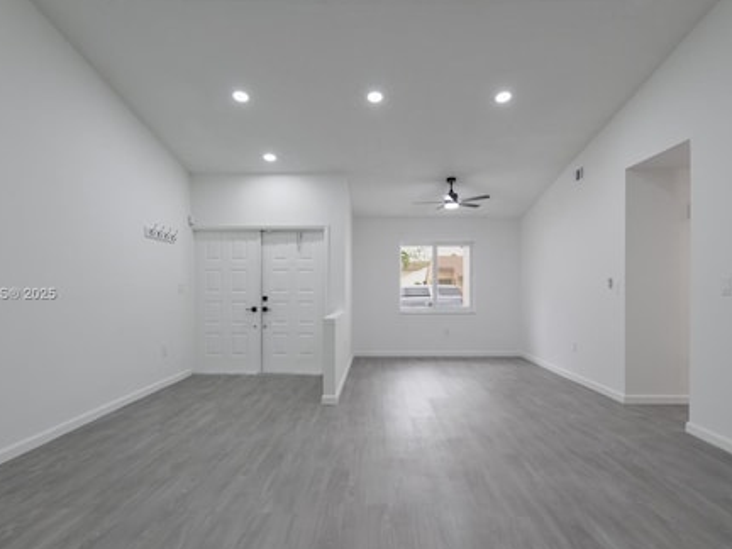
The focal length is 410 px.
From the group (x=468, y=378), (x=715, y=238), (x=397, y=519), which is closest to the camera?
(x=397, y=519)

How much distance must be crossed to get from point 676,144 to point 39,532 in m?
5.42

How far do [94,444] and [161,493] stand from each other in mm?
1268

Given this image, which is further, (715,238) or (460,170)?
(460,170)

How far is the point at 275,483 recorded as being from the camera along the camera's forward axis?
8.31 feet

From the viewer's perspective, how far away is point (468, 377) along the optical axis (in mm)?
5898

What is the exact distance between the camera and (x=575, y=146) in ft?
17.6

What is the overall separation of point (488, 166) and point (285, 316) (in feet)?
12.4

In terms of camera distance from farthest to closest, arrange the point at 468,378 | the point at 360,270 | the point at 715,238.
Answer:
1. the point at 360,270
2. the point at 468,378
3. the point at 715,238

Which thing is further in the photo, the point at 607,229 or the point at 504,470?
the point at 607,229

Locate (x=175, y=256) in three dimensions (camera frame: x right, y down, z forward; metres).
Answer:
(-2.62, -0.22, 5.72)

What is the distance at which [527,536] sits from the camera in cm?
190

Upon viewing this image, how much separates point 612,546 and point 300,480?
176 centimetres

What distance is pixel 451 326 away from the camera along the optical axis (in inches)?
313

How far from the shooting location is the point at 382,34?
3747mm

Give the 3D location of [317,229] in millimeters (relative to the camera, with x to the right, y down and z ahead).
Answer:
(-714, -650, 6154)

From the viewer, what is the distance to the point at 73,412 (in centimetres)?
369

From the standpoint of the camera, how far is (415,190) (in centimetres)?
682

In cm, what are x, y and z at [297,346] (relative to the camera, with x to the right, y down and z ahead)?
(-104, 112, 620)

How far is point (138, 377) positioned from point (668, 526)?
16.5 ft

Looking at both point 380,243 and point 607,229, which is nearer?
point 607,229

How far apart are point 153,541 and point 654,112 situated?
17.2ft

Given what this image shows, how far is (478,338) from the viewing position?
311 inches
